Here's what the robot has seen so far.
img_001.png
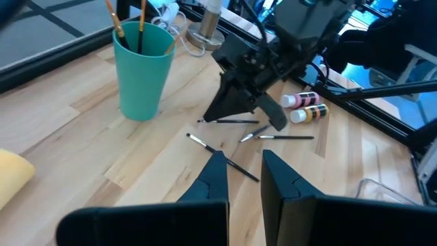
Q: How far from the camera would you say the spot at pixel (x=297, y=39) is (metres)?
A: 0.261 metres
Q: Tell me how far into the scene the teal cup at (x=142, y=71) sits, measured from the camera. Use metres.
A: 0.274 metres
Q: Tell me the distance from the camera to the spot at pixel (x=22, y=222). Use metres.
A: 0.230 metres
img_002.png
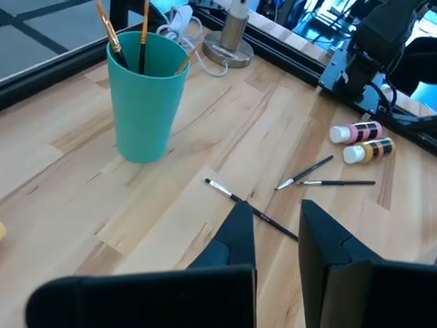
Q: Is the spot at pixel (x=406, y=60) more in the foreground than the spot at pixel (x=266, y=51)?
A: nope
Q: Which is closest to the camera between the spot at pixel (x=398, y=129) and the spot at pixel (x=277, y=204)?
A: the spot at pixel (x=277, y=204)
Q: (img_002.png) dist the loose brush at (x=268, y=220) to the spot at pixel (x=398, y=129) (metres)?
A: 0.382 metres
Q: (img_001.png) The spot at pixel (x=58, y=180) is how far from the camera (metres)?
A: 0.265 metres
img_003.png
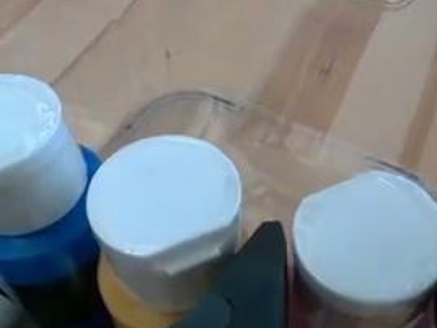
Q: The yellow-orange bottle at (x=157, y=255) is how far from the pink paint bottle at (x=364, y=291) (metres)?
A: 0.038 metres
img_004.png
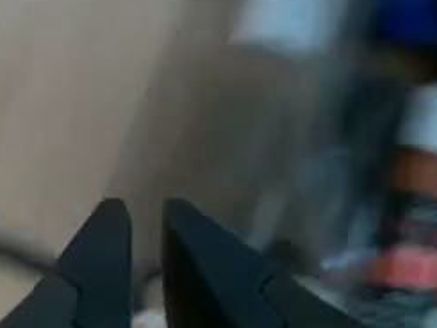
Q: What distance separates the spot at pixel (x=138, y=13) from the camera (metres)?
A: 0.177 metres
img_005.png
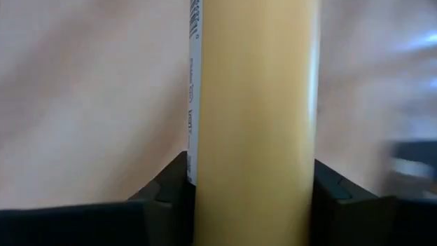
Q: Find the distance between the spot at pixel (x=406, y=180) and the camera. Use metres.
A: 0.320 metres
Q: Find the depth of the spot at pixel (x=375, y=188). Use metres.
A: 0.291 metres
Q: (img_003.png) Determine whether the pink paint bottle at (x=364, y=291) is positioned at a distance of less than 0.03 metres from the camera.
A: nope
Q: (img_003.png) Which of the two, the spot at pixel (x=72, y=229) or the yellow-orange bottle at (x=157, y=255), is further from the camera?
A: the spot at pixel (x=72, y=229)
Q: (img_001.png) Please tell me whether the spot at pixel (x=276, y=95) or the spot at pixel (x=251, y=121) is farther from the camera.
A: the spot at pixel (x=276, y=95)
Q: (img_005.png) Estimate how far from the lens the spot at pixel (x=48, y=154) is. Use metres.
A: 0.154 metres
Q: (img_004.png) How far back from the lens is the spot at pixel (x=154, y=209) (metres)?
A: 0.186 metres
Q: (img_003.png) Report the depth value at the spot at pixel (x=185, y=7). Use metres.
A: 0.306 metres
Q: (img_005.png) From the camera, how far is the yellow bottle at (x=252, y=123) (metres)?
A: 0.068 metres
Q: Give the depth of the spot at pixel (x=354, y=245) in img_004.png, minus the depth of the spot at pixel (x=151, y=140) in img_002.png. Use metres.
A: -0.130 metres
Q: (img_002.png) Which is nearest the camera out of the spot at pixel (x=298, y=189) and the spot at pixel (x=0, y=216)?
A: the spot at pixel (x=0, y=216)
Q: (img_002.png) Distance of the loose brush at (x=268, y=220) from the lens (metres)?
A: 0.353 metres
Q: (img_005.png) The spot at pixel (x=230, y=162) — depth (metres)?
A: 0.069 metres
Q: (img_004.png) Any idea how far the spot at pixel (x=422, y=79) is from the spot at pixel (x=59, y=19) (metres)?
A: 0.122 metres
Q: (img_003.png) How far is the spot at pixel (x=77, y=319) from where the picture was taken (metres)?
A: 0.154 metres
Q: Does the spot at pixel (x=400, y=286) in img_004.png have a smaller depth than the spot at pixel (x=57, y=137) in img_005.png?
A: nope
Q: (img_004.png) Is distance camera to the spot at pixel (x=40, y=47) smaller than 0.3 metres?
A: yep
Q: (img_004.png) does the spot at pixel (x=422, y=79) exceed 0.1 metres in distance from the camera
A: yep
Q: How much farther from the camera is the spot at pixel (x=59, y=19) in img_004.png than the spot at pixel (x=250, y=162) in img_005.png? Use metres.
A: 0.096 metres
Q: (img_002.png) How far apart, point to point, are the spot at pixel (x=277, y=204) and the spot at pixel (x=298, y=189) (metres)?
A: 0.045 metres
